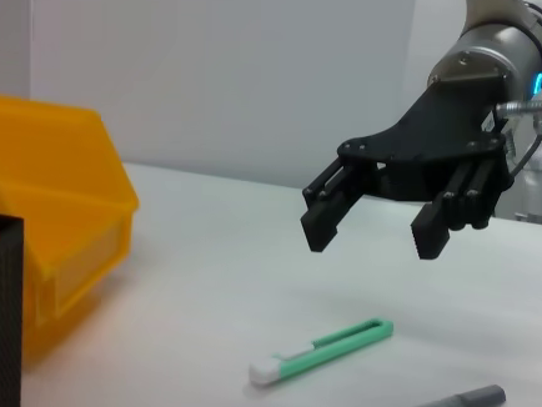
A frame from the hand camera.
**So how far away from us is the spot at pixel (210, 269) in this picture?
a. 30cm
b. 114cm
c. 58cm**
c

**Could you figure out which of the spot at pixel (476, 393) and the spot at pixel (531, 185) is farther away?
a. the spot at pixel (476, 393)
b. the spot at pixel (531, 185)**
b

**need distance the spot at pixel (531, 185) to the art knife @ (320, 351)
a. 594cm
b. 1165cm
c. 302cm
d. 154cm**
d

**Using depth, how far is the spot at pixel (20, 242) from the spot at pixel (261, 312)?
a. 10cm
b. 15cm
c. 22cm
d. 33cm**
c

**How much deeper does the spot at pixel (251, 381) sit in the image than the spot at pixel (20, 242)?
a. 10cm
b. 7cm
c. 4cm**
a

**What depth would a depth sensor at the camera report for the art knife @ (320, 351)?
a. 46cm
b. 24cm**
a

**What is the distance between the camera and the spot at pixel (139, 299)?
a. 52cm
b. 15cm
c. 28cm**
a

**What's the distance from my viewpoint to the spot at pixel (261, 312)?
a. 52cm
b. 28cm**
a

